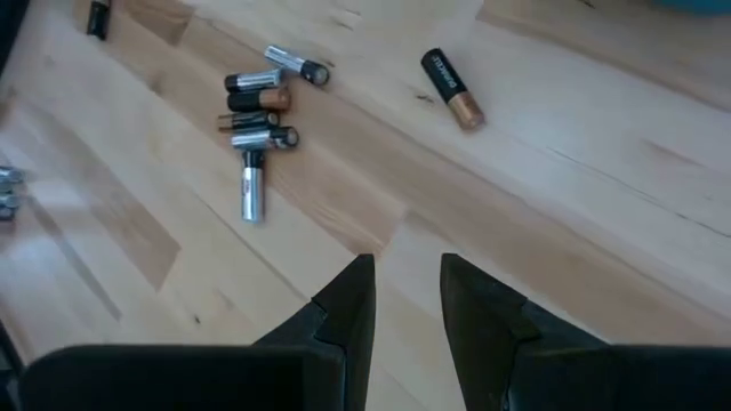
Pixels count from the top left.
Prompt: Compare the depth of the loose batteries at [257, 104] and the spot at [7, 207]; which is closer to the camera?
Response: The loose batteries at [257, 104] sits closer.

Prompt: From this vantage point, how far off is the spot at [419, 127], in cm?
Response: 21.8 cm, roughly.

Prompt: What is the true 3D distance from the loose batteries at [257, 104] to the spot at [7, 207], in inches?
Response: 14.6 in

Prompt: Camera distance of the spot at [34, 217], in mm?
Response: Somewhere near 401 mm.

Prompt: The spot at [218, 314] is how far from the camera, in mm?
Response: 273 mm from the camera.

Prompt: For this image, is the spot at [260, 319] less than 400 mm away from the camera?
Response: yes

